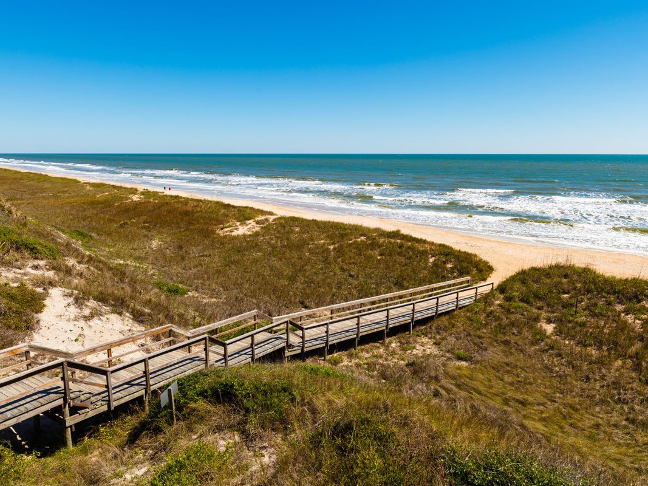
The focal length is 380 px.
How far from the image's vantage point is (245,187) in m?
75.2

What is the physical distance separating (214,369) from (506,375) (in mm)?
8328

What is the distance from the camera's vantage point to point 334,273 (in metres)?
20.6

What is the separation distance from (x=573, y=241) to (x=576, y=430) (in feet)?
88.9

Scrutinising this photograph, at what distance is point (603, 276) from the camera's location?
1712 cm

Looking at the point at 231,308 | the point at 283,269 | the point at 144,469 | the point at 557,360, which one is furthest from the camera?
the point at 283,269

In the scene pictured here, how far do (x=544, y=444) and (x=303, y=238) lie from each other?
20164 mm

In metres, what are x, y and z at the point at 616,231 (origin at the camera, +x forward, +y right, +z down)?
(35.15, 26.07, -1.00)

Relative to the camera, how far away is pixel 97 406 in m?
7.05

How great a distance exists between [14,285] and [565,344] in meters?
17.7

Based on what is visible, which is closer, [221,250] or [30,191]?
[221,250]

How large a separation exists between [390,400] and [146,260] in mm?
17999

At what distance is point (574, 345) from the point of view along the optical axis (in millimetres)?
12621

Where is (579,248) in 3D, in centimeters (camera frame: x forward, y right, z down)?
(2902, 1891, 43)

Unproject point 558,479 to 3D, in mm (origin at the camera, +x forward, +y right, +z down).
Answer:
(5377, 3220, 3259)

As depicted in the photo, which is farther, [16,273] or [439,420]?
[16,273]

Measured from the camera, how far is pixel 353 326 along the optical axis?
13311 mm

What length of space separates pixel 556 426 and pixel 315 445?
630cm

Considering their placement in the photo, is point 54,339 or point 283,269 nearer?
point 54,339

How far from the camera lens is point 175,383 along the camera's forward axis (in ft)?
21.5

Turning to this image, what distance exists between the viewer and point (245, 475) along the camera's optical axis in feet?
18.4

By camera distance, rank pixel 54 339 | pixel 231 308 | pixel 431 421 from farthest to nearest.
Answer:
pixel 231 308 → pixel 54 339 → pixel 431 421

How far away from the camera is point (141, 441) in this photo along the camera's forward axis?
6535 mm
